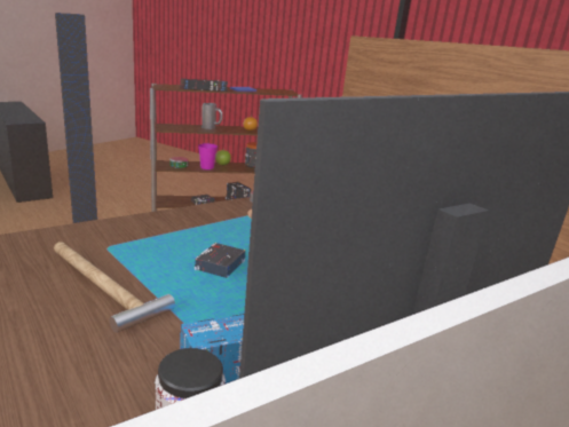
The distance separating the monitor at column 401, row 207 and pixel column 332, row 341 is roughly 6.5 inches.
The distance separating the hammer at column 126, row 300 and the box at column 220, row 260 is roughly 8.7 inches.
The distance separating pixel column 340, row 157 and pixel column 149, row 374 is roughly 16.4 inches.
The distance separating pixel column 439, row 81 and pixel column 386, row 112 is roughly 33.5 inches.
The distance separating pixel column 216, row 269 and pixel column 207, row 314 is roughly 5.5 inches.
